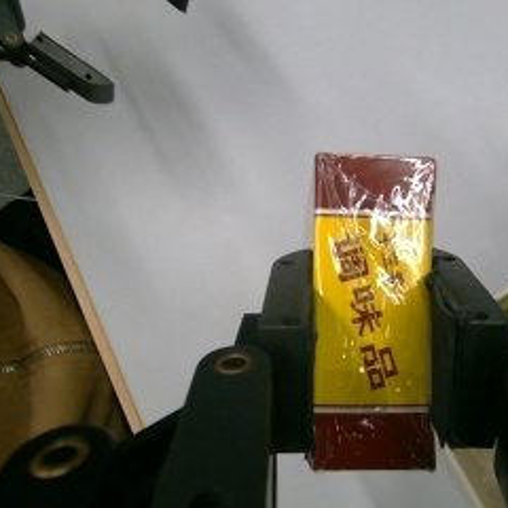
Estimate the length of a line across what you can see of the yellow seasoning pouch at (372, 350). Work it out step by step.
Physical size ≈ 6.4 cm
Edge pixels: (372, 469), (374, 158)
Apparent size = √((374 - 372)² + (469 - 158)²) = 311 px
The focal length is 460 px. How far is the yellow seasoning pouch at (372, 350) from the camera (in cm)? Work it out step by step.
Distance from the camera = focal length × physical size / apparent size = 460 × 6.4 / 311 = 9.5 cm
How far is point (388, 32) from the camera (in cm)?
37.1
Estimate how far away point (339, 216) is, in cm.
9.5
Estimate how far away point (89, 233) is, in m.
0.340
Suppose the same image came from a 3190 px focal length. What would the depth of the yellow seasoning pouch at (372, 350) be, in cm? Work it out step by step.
Distance from the camera = focal length × physical size / apparent size = 3190 × 6.4 / 311 = 65.6 cm
